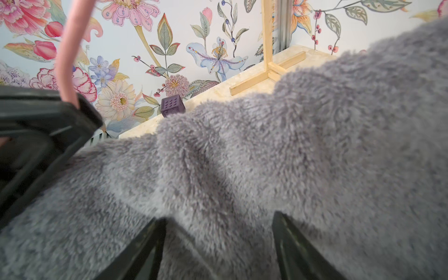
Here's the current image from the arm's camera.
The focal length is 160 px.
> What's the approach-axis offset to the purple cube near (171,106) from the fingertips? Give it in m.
About 0.357 m
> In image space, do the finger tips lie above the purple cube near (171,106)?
No
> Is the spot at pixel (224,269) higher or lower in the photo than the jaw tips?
Lower
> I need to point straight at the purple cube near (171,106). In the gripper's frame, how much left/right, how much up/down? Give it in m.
Left: 0.134 m, down: 0.041 m
